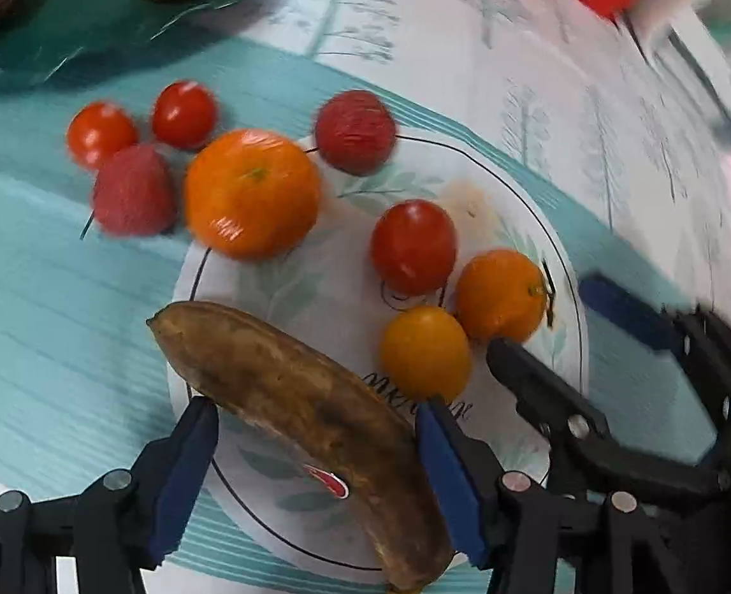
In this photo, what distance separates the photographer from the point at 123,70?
0.134 meters

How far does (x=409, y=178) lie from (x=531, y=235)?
73mm

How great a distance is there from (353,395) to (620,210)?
9.27 inches

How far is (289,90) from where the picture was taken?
0.521ft

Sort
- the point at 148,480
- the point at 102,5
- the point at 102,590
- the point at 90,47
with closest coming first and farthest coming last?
the point at 102,590
the point at 148,480
the point at 90,47
the point at 102,5

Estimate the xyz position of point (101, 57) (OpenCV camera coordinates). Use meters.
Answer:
(-0.122, -0.118, 0.131)

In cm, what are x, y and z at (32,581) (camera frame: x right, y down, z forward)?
(-5.8, 5.3, 3.7)

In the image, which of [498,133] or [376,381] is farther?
[498,133]

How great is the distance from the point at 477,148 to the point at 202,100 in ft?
0.443

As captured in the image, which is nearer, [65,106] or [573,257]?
[65,106]

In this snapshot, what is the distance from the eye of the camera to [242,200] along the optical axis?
0.359 feet

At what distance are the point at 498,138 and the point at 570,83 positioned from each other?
128 millimetres

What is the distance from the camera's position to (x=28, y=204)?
111mm

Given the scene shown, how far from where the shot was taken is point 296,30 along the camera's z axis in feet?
0.550

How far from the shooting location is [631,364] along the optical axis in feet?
0.680

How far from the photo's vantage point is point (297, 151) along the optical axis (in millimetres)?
118

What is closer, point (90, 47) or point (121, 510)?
point (121, 510)

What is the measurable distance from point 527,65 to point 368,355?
23.3 centimetres

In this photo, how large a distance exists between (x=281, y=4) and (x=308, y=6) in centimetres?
1.5

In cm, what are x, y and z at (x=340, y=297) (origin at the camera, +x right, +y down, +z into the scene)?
(-1.0, 0.0, 14.9)

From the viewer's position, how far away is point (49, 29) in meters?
0.118

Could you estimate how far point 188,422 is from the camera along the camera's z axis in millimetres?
92

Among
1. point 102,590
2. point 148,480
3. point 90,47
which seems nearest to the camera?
point 102,590
